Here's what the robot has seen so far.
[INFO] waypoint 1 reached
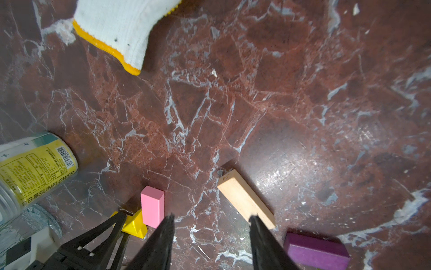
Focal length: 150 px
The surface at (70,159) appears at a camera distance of 0.231 m.
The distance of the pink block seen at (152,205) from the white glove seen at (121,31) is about 0.194 m.
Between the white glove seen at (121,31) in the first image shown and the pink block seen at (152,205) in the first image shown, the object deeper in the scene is the pink block.
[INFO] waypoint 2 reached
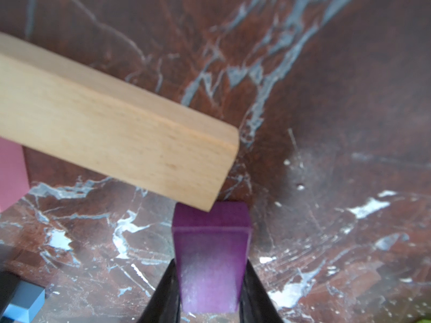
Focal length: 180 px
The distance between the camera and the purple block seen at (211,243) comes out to 0.067 m.
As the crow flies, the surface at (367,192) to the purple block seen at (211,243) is 0.060 m.
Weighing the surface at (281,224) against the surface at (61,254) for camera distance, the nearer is the surface at (281,224).
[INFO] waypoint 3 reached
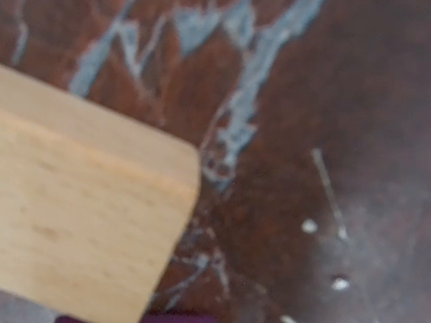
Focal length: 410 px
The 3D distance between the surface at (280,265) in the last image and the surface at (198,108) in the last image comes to 0.029 m.
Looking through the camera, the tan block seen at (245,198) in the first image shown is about 0.165 m away.
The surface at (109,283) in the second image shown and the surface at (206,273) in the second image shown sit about 0.095 m from each other.
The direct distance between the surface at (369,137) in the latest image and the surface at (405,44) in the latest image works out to 0.011 m.
